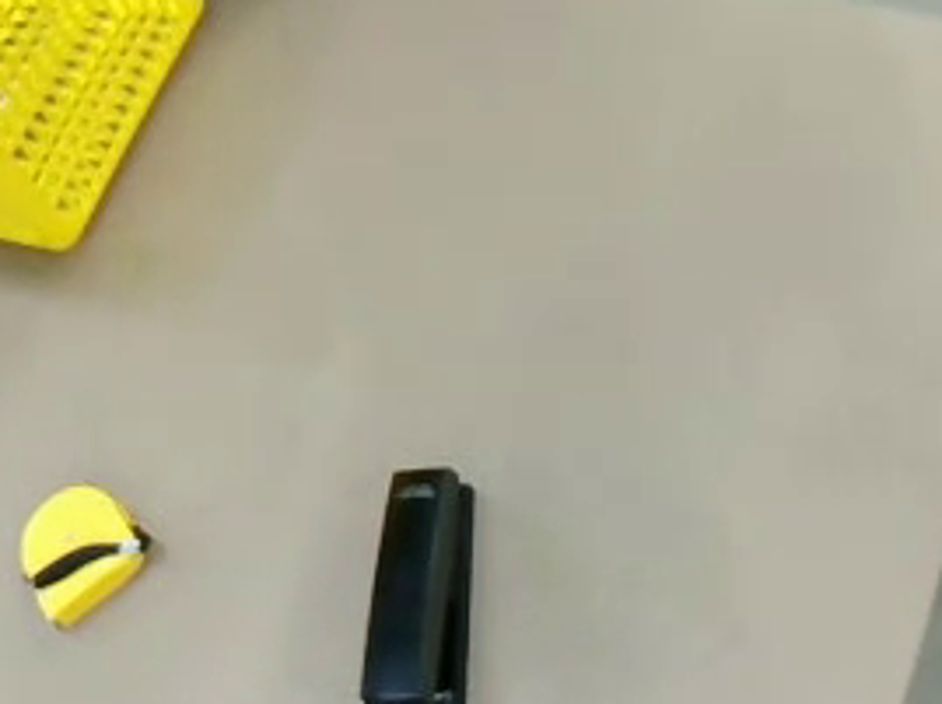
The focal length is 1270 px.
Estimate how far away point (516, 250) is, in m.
0.625
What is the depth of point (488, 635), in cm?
55.5
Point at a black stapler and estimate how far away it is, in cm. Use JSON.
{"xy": [418, 604], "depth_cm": 52.6}
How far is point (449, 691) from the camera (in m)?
0.510
